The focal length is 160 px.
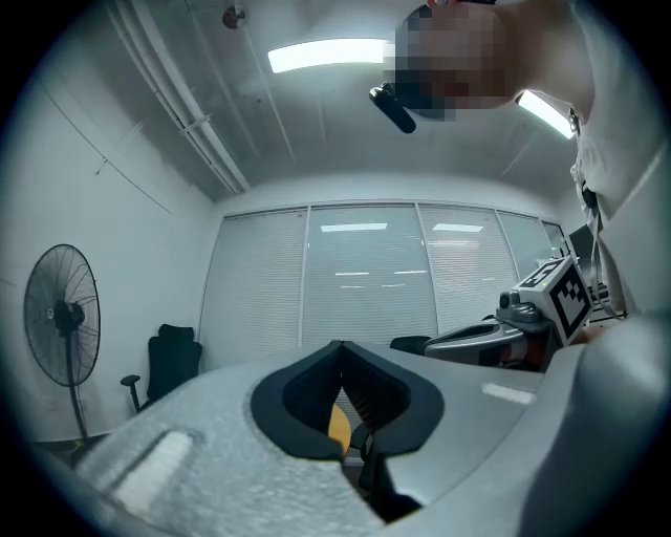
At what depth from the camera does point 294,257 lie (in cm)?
137.5

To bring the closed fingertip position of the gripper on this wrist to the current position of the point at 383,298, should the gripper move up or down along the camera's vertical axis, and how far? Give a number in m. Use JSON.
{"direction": "down", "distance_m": 0.199}

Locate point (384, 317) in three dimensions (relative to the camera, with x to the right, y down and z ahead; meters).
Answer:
(0.354, 0.390, 1.144)

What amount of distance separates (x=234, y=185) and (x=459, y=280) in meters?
2.585

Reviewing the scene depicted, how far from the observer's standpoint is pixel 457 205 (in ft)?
4.570

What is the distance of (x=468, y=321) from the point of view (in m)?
1.046

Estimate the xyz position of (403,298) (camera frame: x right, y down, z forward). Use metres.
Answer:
(0.514, 0.254, 1.176)

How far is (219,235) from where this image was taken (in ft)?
5.050

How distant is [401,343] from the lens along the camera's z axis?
1.001 metres

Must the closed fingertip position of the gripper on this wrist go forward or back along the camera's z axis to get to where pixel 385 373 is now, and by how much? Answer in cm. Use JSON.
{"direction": "back", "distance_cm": 4.5}

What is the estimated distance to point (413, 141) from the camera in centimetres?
178.6

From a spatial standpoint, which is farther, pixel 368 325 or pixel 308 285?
pixel 308 285

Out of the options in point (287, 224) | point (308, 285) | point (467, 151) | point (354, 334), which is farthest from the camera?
point (467, 151)

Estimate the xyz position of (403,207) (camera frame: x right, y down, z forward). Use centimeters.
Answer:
(64.6, -58.3, 144.3)

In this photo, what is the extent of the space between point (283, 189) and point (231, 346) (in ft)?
5.559

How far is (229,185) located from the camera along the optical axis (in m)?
1.553

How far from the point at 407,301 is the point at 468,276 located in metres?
0.635

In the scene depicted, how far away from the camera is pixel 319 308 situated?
1210mm

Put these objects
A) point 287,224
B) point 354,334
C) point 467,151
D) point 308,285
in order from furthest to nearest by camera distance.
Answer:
1. point 467,151
2. point 287,224
3. point 308,285
4. point 354,334

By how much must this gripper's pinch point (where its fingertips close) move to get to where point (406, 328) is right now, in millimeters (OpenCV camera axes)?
(513, 424, 990)

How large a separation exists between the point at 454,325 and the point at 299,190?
6.453 feet

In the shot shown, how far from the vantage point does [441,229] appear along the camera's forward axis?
4.357ft

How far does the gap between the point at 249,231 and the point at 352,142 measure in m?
1.804

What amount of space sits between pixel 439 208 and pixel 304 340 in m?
1.769

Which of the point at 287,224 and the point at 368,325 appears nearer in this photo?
the point at 368,325

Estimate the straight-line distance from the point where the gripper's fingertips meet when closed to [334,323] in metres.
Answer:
1.123
